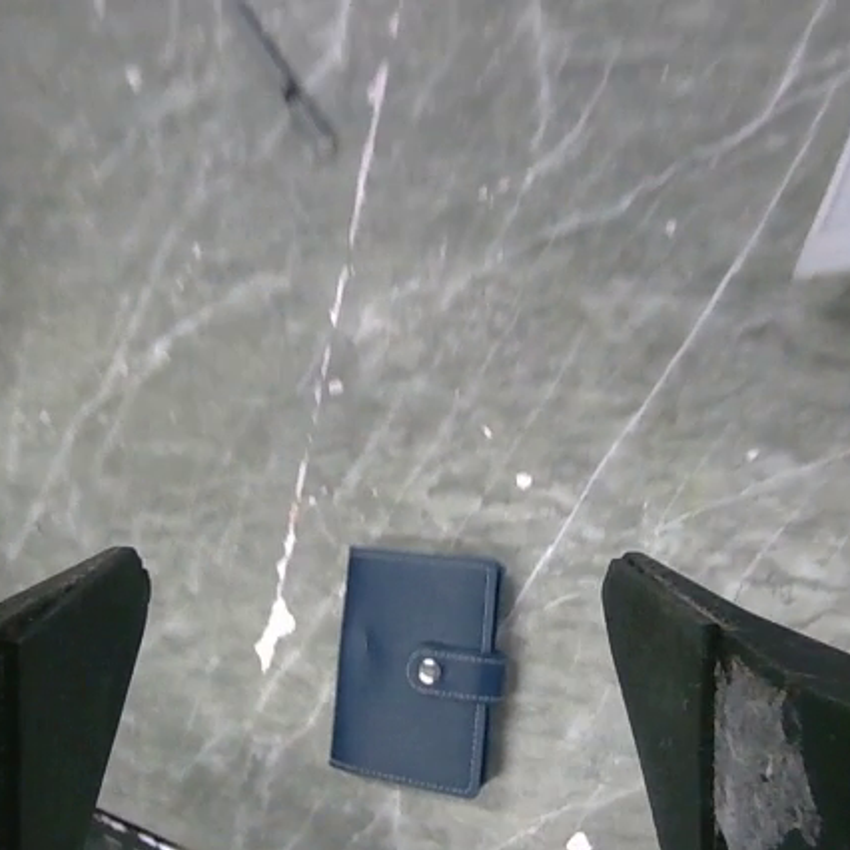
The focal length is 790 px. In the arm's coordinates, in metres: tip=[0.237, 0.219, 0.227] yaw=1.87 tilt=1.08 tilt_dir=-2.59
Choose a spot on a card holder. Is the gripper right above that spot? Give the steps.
Card holder: at (422, 667)
Where the gripper would land: (604, 575)
Offset right in the image ~ -0.076 m
Offset up in the image ~ -0.040 m
Image right, in the arm's axes = (cos(yaw), sin(yaw)) = (cos(1.87), sin(1.87)) = (-0.295, 0.956)
Image up, in the arm's axes = (-sin(yaw), cos(yaw)) = (-0.956, -0.295)
Move = offset right * image right + offset up * image up = -0.076 * (-0.295, 0.956) + (-0.040) * (-0.956, -0.295) = (0.061, -0.061) m
New position = tip + move = (0.237, 0.219) + (0.061, -0.061) = (0.298, 0.158) m
Length of the move = sqrt(0.061**2 + (-0.061)**2) = 0.086 m
Lined up (within 0.02 m)? 0.086 >= 0.02, so no
